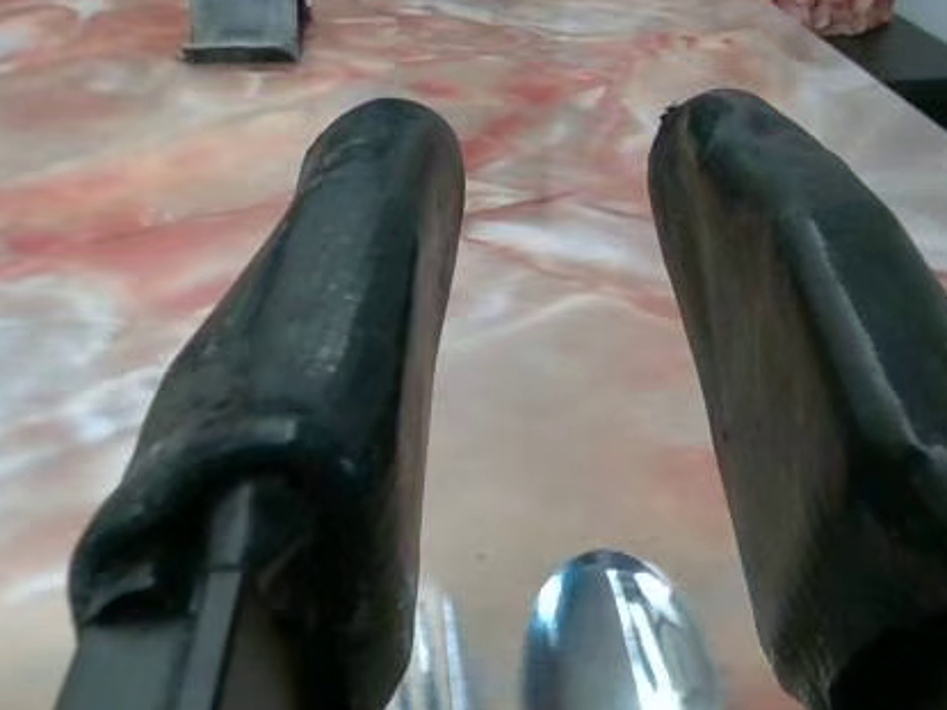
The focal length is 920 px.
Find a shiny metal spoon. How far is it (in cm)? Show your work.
Pixel: (614, 667)
Edge pixels: (523, 654), (708, 654)
Span in pixels = 708 - 523 = 185 px
Real span ≈ 4.3 cm
Distance = focal length * real span / span in pixels = 920 * 4.3 / 185 = 21.4 cm
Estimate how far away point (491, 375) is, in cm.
28.5
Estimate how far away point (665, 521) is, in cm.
23.7
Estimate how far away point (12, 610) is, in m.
0.210
